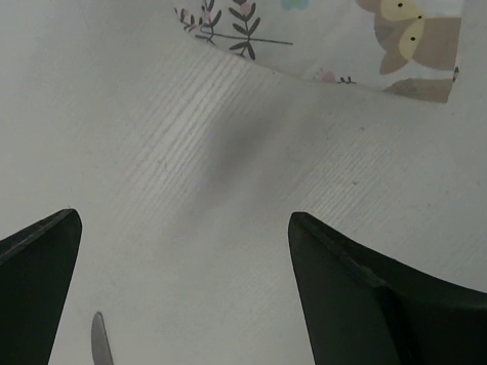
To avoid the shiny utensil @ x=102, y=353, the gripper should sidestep right.
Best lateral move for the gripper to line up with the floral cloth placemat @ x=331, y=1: right.
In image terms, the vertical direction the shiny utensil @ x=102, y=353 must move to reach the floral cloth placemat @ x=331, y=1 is up.
